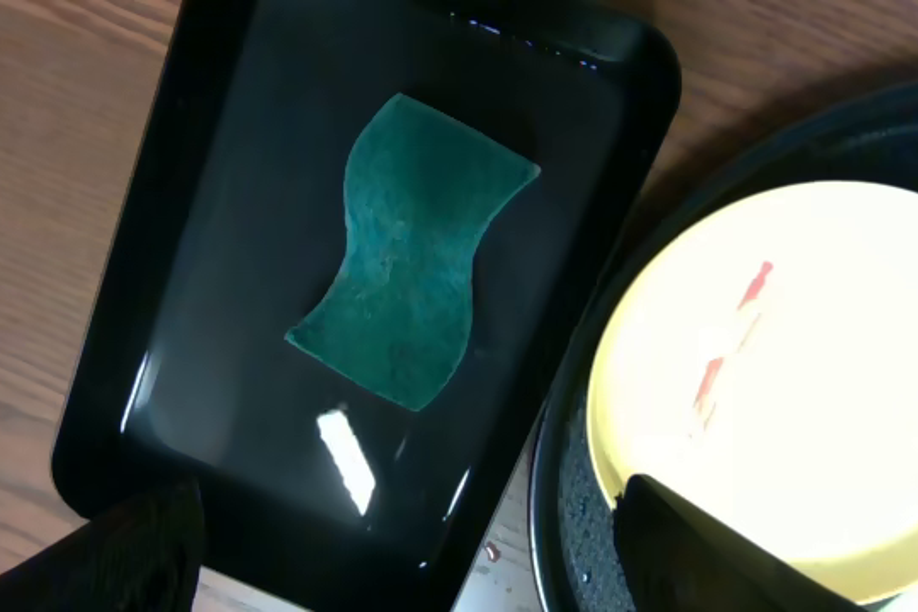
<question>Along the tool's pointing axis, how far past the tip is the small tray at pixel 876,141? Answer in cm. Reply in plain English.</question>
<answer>16.7 cm from the fingertips.</answer>
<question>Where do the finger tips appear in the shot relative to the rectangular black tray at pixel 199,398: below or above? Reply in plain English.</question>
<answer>The finger tips appear below the rectangular black tray at pixel 199,398 in the shot.</answer>
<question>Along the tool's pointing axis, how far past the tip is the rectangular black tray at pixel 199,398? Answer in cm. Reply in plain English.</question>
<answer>15.5 cm from the fingertips.</answer>
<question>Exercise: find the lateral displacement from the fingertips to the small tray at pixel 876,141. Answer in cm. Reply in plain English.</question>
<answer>Roughly 19.6 cm to the right.</answer>
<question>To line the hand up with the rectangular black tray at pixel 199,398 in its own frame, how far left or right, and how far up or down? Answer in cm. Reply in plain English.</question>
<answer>You'd move 10.5 cm to the left and 8.9 cm down.</answer>
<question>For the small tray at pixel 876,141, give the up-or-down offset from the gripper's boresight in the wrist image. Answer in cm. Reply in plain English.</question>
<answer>Roughly 3.3 cm up.</answer>
